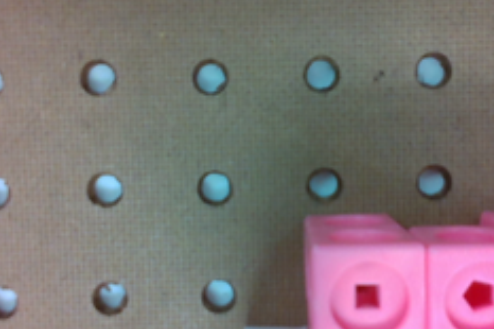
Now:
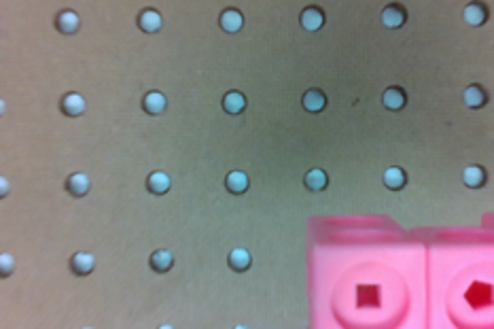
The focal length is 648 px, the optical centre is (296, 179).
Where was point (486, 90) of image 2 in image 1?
out of view
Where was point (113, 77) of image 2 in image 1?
[41, 42]
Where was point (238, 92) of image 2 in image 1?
[216, 63]
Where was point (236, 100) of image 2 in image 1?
[213, 75]
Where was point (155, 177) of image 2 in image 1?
[101, 181]
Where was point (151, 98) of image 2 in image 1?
[95, 72]
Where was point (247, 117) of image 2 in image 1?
[228, 98]
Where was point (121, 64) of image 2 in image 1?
[53, 24]
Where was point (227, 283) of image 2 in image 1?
[203, 327]
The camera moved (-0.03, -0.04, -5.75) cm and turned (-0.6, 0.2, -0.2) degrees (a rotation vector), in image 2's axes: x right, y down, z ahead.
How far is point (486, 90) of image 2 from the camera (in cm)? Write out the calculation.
Same point in image 1: out of view, so can't triangulate
Depth by eye ≈ 20.5 cm
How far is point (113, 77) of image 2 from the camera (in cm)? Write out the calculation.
Same point in image 1: (41, 42)
Lens distortion: small
Corrected for the turn = (41, 42) rotated by (0.6, -0.2, 0.2) degrees = (38, 34)
Parallax in x = 38 - 113 = -75 px
Pixels from centre = 38 - 296 = -258 px
Depth = (focal length * move right - pixels from centre * move ahead) / parallax = (648 * (-0.03) - (-258) * (-5.75)) / (-75) = (-19.44 - 1483.5) / (-75) = -1502.94 / (-75) = 20.0 cm
